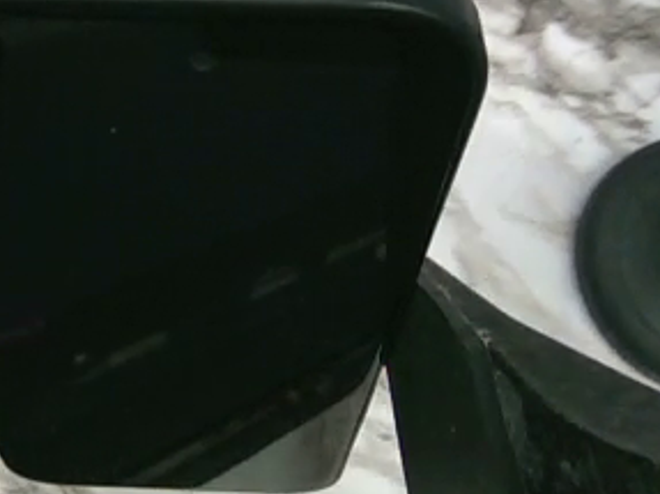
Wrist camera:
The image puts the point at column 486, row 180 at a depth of 16.5 inches.
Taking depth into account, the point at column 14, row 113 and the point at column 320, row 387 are 3.0 inches apart.
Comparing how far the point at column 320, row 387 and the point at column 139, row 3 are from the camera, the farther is the point at column 320, row 387.
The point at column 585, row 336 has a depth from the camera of 16.1 inches.
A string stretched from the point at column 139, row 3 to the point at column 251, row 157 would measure 1.0 inches.
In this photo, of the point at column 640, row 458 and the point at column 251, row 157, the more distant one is the point at column 251, row 157.
